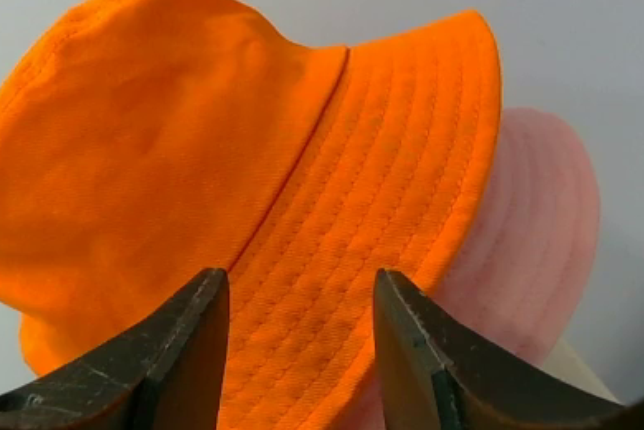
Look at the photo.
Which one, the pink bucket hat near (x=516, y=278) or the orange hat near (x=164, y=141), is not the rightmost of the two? the orange hat
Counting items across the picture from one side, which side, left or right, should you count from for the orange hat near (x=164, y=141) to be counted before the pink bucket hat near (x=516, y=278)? left
